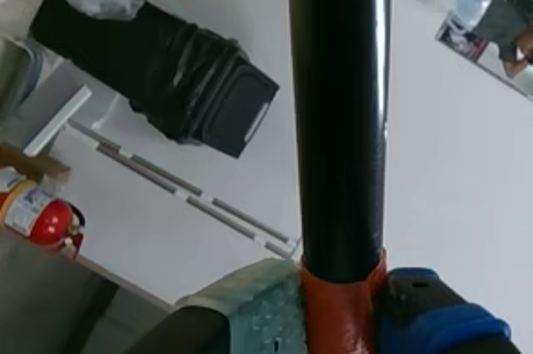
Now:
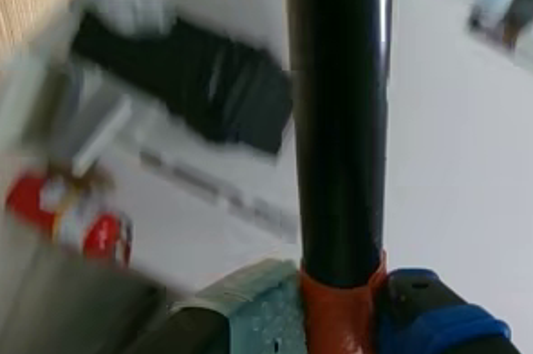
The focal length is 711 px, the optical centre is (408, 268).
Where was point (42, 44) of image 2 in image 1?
[0, 20]
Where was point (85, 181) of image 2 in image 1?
[37, 168]
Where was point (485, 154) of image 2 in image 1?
[450, 166]
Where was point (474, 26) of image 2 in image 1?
[444, 40]
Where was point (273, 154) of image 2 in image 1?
[238, 150]
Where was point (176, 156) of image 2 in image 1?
[134, 147]
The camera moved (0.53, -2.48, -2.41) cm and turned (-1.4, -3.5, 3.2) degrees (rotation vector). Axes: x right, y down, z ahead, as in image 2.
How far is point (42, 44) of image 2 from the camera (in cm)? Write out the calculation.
In image 1: (0, 20)
Lens distortion: too large to triangulate
Depth by eye ≈ 178.7 cm
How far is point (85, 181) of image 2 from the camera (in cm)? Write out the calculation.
In image 1: (37, 168)
Lens distortion: small
Corrected for the turn = (37, 168) rotated by (1.4, 3.5, -3.2) degrees = (84, 173)
Disparity in y = 173 - 181 = -8 px, too small to triangulate
Depth by eye ≈ 218.7 cm
